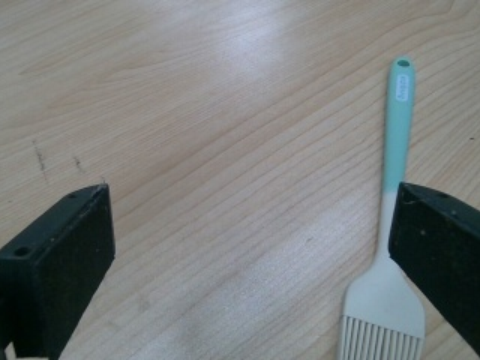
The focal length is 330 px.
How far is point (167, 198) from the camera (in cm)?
18.3
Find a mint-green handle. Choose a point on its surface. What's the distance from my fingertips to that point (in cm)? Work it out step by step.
Where the fingertips would meet: at (246, 198), depth ≈ 11.2 cm
Mint-green handle: at (399, 96), depth ≈ 19.4 cm
Forward = object depth − fingertip depth = 19.4 − 11.2 = 8.2 cm
Right of the fingertips ≈ 10.0 cm
Down from the fingertips ≈ -5.6 cm
Distance = √(forward² + right² + down²) = √(8.2² + 10.0² + (-5.6)²) = 14.1 cm
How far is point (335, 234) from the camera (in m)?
0.16
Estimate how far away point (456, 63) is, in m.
0.21
